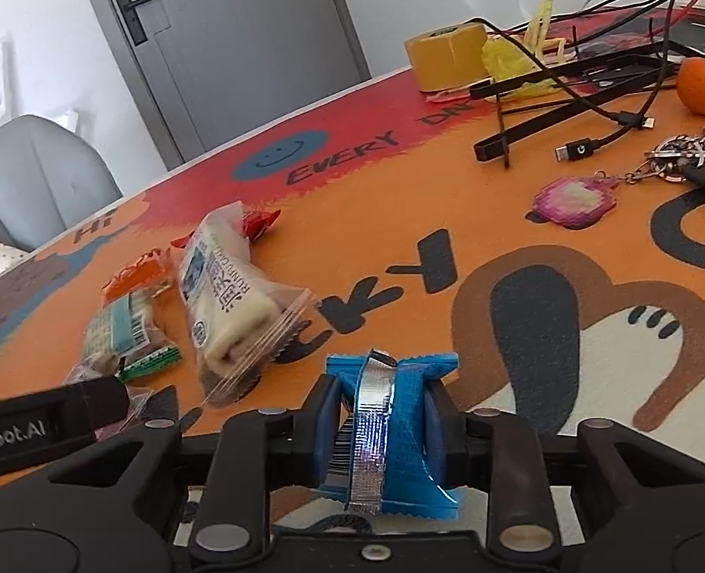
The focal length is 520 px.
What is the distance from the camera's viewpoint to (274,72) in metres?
1.836

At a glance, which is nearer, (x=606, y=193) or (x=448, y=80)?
(x=606, y=193)

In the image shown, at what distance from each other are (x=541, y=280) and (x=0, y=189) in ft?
3.367

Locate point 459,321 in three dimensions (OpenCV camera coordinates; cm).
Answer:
(4.3, 1.4, 20.7)

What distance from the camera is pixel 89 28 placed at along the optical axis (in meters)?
1.523

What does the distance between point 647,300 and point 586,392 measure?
51 mm

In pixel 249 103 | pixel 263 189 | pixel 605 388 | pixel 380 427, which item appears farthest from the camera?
pixel 249 103

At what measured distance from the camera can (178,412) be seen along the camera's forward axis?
8.65 inches

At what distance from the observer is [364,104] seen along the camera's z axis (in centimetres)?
49.9

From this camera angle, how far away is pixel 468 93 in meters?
0.422

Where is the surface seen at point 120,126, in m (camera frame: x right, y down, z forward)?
(-0.873, -0.587, 1.738)

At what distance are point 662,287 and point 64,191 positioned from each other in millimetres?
1015

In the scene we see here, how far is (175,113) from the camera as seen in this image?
178.2 cm

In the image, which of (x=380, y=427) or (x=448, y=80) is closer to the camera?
(x=380, y=427)

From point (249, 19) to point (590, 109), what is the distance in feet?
5.652

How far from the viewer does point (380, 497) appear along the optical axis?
0.363 ft

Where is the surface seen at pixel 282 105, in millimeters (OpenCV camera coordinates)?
(-276, -696, 1911)

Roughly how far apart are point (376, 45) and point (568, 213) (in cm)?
169.0

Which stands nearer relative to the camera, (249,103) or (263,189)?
(263,189)

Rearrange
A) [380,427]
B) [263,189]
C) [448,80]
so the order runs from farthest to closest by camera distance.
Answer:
1. [448,80]
2. [263,189]
3. [380,427]

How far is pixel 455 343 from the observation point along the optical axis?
7.81 inches

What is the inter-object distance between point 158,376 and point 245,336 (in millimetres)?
71

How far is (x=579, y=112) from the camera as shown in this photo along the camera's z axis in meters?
0.316
